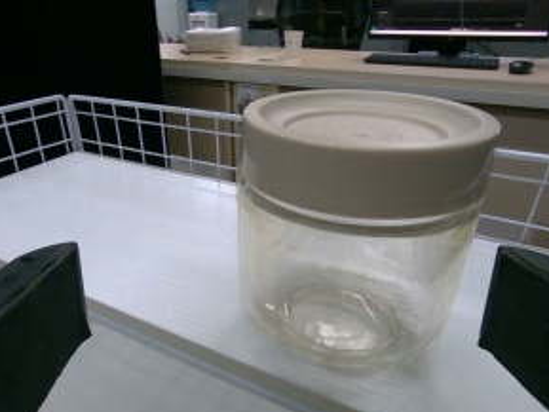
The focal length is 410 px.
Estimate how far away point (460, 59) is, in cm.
140.8
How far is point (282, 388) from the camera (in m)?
0.15
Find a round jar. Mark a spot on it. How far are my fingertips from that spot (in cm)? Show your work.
Where the fingertips would meet: pixel (275, 251), depth ~ 11.2 cm
Round jar: pixel (367, 162), depth ~ 10.5 cm
Forward = object depth - fingertip depth = 10.5 - 11.2 = -0.7 cm
Right of the fingertips ~ 2.3 cm
Down from the fingertips ~ -2.3 cm
Total distance = sqrt(forward**2 + right**2 + down**2) = sqrt((-0.7)**2 + 2.3**2 + (-2.3)**2) = 3.3 cm
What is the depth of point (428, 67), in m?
1.38
